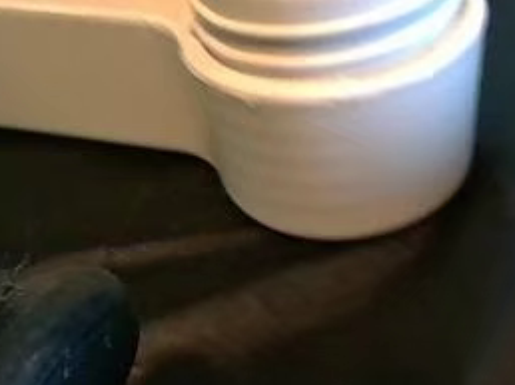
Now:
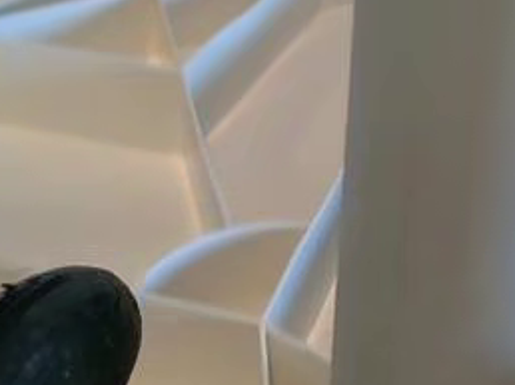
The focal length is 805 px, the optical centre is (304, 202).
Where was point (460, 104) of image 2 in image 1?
out of view
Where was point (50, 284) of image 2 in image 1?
on the gripper
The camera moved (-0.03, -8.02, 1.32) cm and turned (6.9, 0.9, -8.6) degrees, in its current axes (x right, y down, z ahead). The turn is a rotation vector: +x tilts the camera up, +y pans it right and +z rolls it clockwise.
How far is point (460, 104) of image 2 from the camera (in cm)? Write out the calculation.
In image 1: out of view, so can't triangulate
Depth by eye ≈ 6.7 cm
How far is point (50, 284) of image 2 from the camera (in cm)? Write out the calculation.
In image 1: it moves with the camera, so can't triangulate
Depth by eye ≈ 8.8 cm
